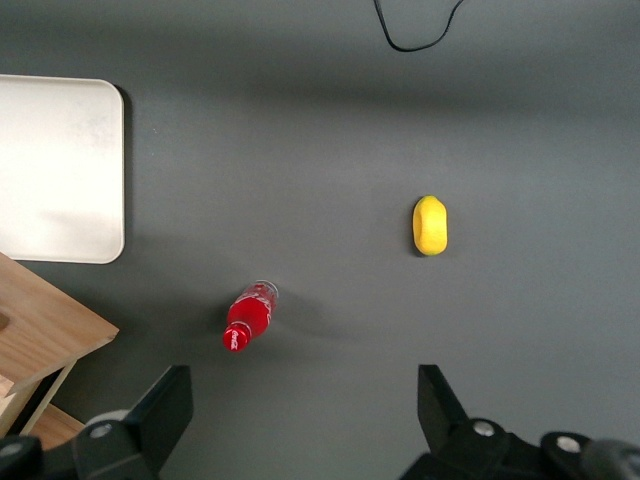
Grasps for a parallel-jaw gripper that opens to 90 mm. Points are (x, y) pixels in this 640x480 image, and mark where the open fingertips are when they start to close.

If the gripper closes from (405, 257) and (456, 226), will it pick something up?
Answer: Yes

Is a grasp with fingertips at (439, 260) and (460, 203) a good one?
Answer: No

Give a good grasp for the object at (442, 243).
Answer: [[407, 225], [448, 224]]

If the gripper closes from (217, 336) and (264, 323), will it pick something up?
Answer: Yes

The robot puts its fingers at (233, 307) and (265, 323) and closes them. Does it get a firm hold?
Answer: No

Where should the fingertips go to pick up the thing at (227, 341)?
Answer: [[222, 319], [260, 341]]

